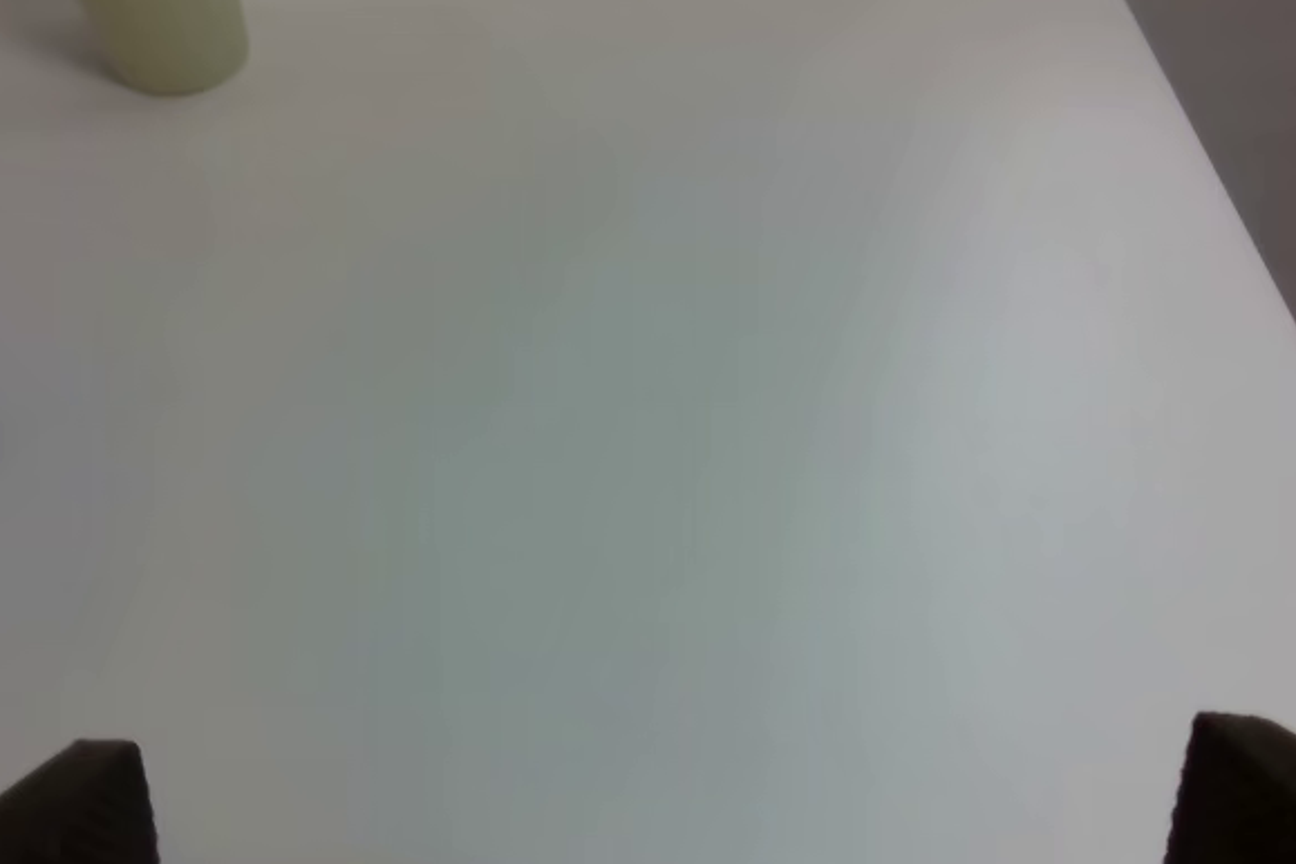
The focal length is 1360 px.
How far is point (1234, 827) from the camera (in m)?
0.111
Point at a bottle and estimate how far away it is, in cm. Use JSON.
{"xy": [168, 30], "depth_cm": 49.3}
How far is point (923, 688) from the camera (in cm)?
36.8
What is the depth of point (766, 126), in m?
0.520
